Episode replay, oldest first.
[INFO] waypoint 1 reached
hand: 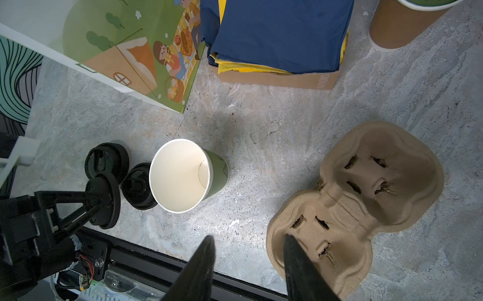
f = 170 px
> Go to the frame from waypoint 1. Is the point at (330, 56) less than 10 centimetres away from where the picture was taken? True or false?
false
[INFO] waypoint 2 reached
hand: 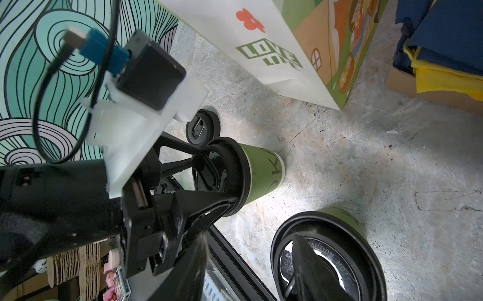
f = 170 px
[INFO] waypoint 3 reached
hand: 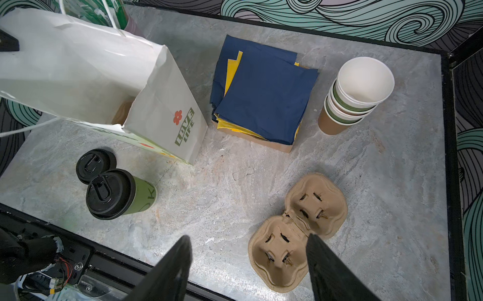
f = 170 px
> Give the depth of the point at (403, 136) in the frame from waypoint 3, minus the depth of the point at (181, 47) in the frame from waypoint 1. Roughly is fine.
12 centimetres
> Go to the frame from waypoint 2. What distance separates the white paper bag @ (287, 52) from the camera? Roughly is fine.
approximately 13 centimetres
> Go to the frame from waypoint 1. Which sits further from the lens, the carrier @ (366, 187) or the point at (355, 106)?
the point at (355, 106)
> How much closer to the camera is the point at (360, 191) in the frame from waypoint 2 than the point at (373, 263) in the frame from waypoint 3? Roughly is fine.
13 centimetres
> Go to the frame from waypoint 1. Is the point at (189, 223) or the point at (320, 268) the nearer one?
the point at (320, 268)
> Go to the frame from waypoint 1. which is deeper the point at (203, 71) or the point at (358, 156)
the point at (203, 71)
